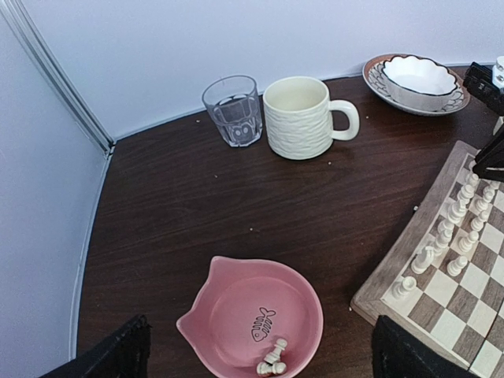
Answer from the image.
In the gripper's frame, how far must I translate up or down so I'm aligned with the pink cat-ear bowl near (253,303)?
You'd move 12.6 cm down.

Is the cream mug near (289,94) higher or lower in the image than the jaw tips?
In the image, the cream mug near (289,94) appears higher than the jaw tips.

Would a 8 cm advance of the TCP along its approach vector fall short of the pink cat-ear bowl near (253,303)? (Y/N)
Y.

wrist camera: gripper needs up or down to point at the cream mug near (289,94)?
Up, in the image.

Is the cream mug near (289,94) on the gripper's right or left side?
It's right for the cream mug near (289,94).

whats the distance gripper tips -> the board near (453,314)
22.3 cm.

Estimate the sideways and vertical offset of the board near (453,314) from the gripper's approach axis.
Shift 18.8 cm right and 9.8 cm down.

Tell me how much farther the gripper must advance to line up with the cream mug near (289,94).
The cream mug near (289,94): 33.6 cm.

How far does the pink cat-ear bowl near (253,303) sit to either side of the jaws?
Something like 0.9 cm left.

